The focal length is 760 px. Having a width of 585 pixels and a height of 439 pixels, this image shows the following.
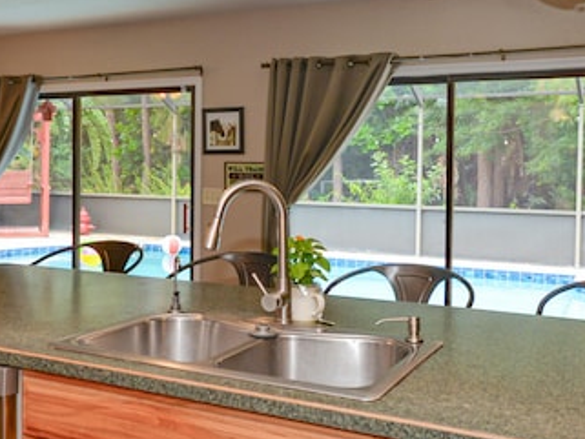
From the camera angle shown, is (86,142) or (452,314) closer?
(452,314)

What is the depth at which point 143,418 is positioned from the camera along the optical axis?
5.64 ft

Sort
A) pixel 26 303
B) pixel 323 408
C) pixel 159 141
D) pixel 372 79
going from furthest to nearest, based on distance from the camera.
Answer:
pixel 159 141 → pixel 372 79 → pixel 26 303 → pixel 323 408

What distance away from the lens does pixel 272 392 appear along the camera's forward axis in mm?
1600

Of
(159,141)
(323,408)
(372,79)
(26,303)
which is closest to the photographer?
(323,408)

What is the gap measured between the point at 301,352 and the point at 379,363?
0.71 feet

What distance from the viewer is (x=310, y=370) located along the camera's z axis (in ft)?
6.86

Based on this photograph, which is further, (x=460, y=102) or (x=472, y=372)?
(x=460, y=102)

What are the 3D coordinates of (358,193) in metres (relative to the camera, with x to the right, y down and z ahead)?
(0.42, -0.17, 5.02)

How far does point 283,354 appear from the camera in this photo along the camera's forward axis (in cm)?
210

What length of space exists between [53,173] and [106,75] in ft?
3.51

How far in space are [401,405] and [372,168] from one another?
350 centimetres

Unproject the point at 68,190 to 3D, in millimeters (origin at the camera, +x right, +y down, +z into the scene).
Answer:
(-1833, -237, 6063)

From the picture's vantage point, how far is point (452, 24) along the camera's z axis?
4.50 m

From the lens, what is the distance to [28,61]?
590 centimetres

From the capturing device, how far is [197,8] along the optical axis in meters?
4.91

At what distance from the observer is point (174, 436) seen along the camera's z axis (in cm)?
169

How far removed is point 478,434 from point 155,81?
444 centimetres

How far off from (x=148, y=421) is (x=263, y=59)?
11.9 feet

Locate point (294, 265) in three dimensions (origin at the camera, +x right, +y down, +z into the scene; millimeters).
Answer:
(2, 128, 2190)

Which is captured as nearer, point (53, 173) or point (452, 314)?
point (452, 314)

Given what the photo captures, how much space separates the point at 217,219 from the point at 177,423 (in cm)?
54

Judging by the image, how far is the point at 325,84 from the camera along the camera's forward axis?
477cm
